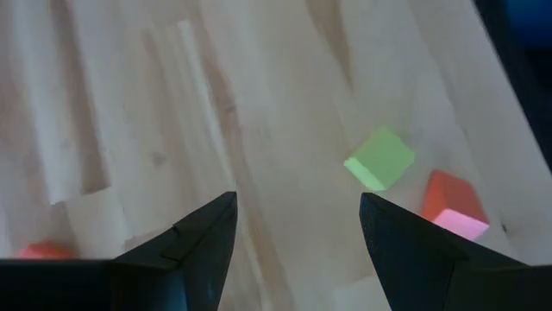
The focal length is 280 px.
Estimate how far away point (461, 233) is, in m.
0.182
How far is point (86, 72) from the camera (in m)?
0.216
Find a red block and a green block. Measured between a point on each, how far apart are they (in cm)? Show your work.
Red block: at (453, 210), depth: about 17.5 cm
Green block: at (378, 163), depth: about 17.9 cm
Gap in the image plane: about 5.5 cm
Depth gap = 17.9 - 17.5 = 0.4 cm
Distance = sqrt(gap in the image plane^2 + depth gap^2) = sqrt(5.5^2 + 0.4^2) = 5.5 cm
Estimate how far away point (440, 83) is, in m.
0.219
